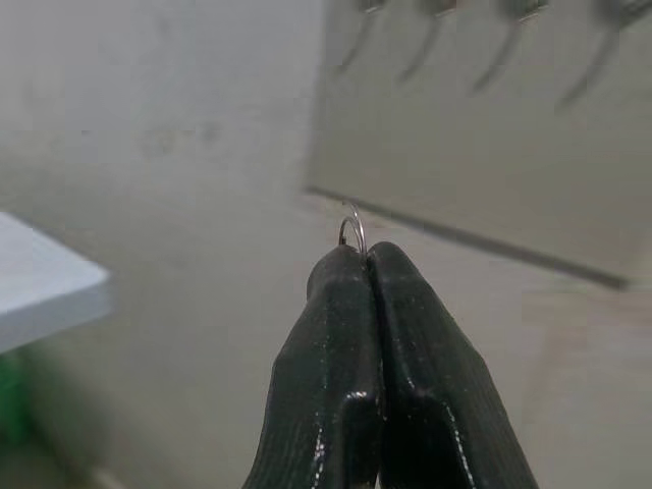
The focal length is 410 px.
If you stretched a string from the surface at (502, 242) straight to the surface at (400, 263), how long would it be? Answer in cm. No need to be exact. 27
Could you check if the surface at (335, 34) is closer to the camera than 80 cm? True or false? true
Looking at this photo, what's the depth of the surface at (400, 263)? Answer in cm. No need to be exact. 8
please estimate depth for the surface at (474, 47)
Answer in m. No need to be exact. 0.31
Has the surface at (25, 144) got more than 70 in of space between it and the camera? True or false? false
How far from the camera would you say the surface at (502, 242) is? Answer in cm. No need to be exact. 33
